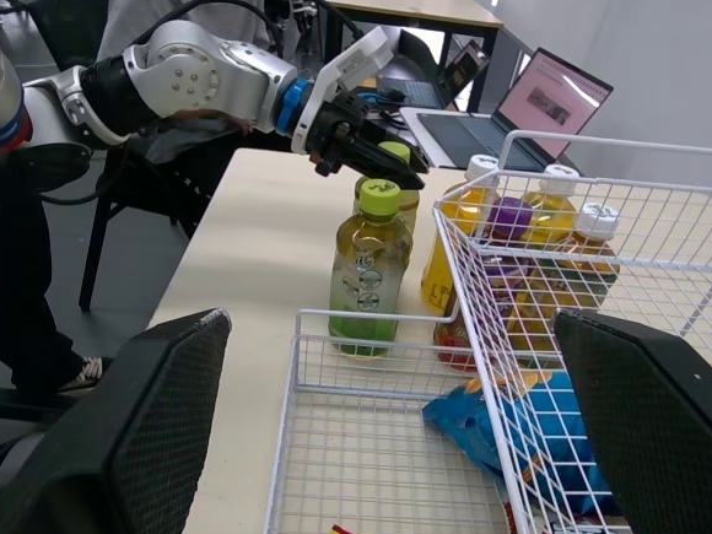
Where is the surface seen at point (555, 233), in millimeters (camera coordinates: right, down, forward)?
(155, -26, 372)

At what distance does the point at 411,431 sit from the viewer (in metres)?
0.38

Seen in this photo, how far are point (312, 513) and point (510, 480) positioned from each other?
0.712 feet

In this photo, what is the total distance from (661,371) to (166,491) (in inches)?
2.90

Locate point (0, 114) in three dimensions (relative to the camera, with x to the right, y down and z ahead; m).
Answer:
(-0.249, -0.106, 0.336)

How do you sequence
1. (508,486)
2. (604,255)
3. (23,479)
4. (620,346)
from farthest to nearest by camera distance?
(604,255) > (508,486) > (620,346) > (23,479)

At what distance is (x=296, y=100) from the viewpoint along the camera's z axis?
40.0cm

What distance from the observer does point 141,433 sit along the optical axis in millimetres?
61

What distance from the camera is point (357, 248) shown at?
0.38m

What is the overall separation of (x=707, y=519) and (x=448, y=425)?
31.1 centimetres

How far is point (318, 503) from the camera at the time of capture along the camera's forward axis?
1.069 ft

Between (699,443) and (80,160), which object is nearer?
(699,443)

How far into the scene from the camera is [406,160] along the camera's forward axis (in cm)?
42.7

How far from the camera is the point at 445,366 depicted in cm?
43.5

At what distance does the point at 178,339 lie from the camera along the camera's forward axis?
7.7cm

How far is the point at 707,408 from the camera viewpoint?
6.2 centimetres

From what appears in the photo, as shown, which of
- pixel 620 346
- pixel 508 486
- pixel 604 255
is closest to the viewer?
pixel 620 346

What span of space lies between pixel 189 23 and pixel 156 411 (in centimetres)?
38.3

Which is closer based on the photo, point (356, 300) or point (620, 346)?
point (620, 346)

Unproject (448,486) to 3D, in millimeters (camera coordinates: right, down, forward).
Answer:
(67, 160, 344)

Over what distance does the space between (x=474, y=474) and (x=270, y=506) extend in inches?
6.46

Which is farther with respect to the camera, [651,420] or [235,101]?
[235,101]

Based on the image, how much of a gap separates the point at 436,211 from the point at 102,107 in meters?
0.28
